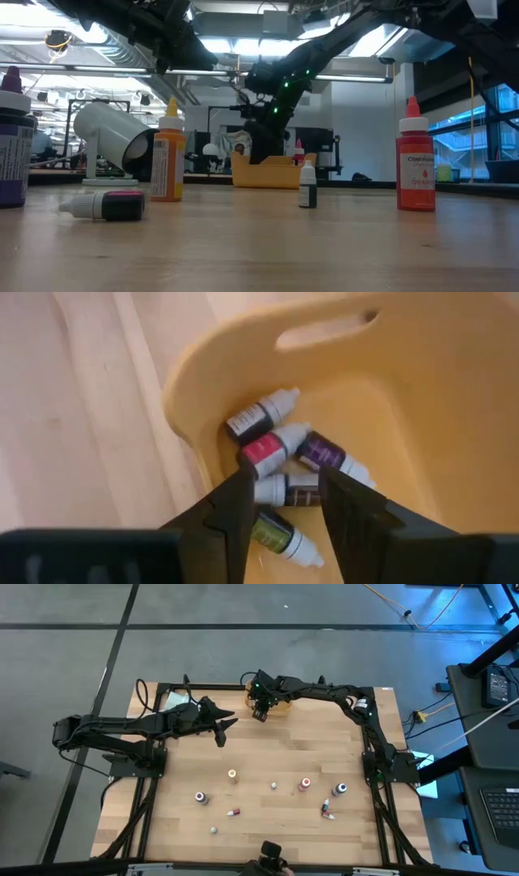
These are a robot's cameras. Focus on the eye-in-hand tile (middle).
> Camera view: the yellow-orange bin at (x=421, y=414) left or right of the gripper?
right
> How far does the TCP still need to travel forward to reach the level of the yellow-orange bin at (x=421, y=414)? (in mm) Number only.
56
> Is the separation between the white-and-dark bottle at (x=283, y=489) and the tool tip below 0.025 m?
no
